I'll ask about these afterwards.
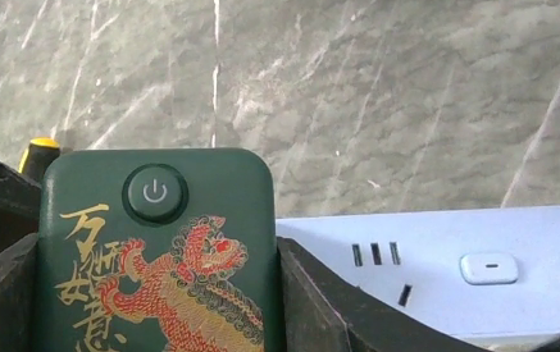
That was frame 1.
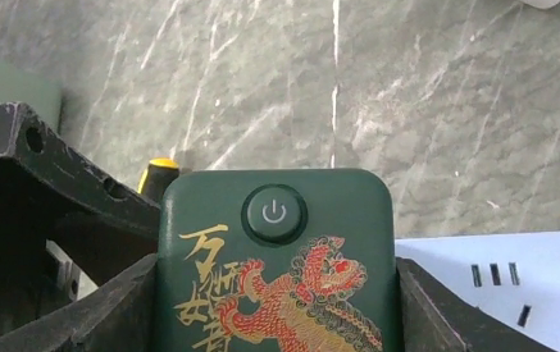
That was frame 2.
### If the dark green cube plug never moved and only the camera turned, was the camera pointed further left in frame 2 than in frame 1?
Yes.

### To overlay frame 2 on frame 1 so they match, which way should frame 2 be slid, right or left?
Left.

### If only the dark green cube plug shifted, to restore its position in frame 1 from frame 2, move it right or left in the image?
Left.

